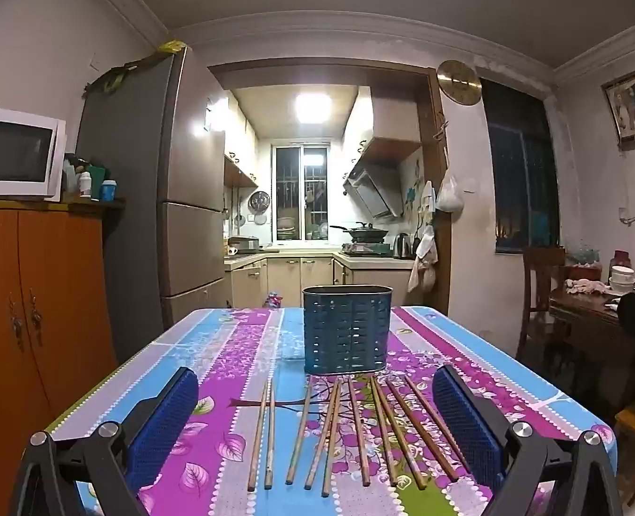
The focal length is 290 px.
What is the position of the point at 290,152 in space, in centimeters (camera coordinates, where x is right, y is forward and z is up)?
(-36.5, 382.7, 145.8)

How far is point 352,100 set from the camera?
2.58m

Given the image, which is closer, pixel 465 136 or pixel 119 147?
pixel 119 147

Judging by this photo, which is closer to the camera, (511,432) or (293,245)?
(511,432)

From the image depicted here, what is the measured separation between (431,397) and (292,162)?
12.573 ft

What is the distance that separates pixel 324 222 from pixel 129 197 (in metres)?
3.13

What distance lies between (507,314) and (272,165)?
10.739 feet

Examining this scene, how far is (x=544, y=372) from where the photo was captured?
4.462ft

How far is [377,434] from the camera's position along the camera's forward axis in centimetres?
29.5

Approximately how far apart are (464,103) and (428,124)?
31.6 cm

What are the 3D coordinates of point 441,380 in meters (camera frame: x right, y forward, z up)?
(0.049, 0.100, -0.047)

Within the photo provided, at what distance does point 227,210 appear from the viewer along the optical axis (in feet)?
11.35

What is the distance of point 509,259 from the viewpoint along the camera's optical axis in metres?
1.66

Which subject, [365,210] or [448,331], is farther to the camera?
[365,210]

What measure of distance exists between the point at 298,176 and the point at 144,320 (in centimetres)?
323.4

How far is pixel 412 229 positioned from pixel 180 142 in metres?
1.83

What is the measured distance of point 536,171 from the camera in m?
1.73

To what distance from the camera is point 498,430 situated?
61mm

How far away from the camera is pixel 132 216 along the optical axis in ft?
3.10

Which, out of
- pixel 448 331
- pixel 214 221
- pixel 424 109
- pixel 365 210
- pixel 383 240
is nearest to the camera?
pixel 448 331

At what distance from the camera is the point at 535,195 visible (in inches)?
68.57

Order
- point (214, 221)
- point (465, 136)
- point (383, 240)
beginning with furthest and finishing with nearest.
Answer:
1. point (383, 240)
2. point (465, 136)
3. point (214, 221)

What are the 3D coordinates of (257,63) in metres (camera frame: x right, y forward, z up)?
(-0.378, 1.540, 1.266)
